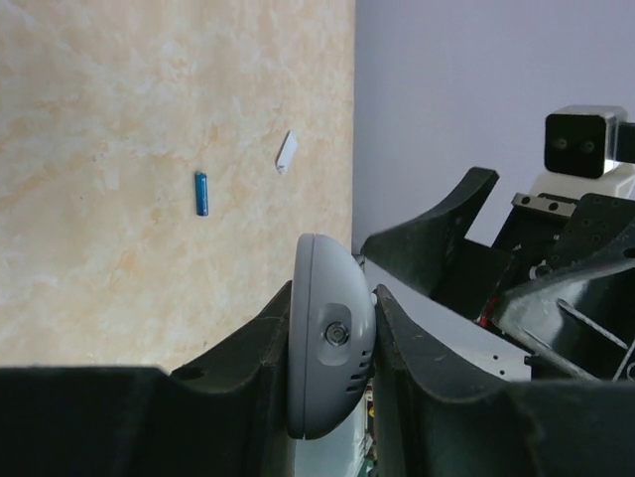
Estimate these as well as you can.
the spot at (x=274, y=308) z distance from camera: 12 cm
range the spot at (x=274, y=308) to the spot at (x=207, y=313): 37 cm
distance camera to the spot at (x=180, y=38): 39 cm
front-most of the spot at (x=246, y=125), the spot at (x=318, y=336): The spot at (x=318, y=336)
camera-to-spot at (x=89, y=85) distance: 32 cm
